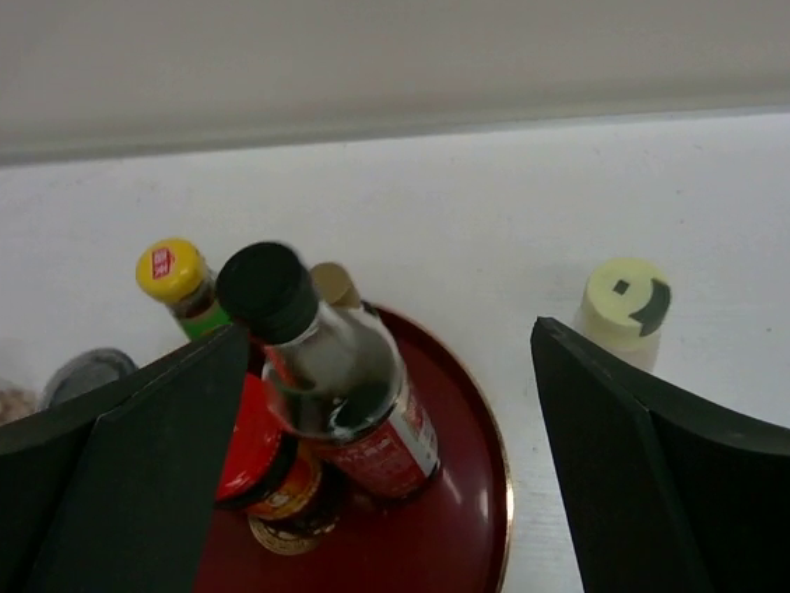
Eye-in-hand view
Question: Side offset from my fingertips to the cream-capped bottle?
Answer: Right by 13.1 centimeters

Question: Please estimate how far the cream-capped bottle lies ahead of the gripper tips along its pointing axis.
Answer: Around 10.4 centimeters

